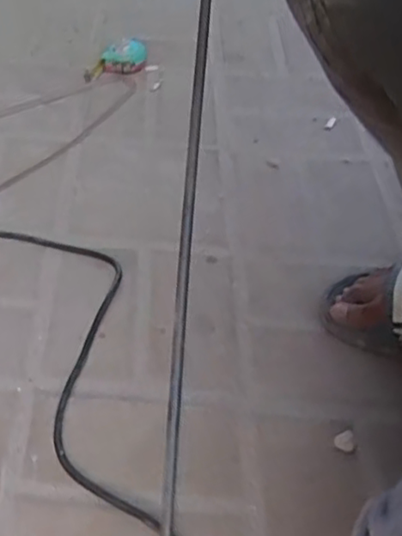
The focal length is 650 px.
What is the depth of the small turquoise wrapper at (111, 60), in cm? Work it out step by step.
Endpoints: (85, 71), (147, 59)
Real size ≈ 10.2 cm
Apparent size = sqrt((147 - 85)^2 + (71 - 59)^2) = 63 px
Depth = focal length * real size / apparent size = 650 * 10.2 / 63 = 105.2 cm
